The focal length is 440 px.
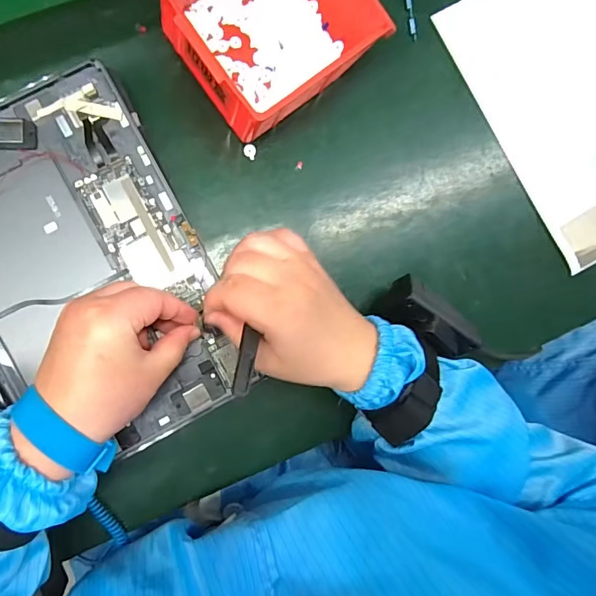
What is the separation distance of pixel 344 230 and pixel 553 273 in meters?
0.185

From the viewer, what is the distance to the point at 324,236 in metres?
0.354

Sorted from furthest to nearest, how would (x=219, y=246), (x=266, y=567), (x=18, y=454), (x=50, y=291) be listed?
(x=219, y=246), (x=50, y=291), (x=266, y=567), (x=18, y=454)

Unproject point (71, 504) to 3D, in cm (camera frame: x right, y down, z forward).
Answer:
(-12.6, 11.4, 22.3)

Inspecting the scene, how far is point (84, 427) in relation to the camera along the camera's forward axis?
0.217m

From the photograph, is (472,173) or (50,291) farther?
(472,173)

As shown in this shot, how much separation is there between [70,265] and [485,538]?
31.1 centimetres

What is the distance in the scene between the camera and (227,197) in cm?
33.9

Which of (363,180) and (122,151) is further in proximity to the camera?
(363,180)

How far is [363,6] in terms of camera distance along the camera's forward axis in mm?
332

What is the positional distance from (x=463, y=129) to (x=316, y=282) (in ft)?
0.689

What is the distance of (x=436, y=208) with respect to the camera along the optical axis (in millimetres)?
381

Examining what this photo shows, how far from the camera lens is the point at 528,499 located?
0.304 metres

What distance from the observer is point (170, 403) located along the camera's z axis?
302 millimetres

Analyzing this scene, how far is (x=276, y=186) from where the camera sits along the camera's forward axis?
1.154ft

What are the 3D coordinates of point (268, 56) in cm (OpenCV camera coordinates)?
(-2.6, -18.6, 34.0)

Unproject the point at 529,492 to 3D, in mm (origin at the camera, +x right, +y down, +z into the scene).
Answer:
(145, 125, 305)

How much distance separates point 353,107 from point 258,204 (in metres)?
0.113

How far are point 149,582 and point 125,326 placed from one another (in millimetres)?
144

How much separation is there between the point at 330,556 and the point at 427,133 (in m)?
0.319

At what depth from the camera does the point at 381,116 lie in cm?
37.4

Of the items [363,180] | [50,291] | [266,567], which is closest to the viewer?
[266,567]

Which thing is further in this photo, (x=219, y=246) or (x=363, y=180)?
(x=363, y=180)
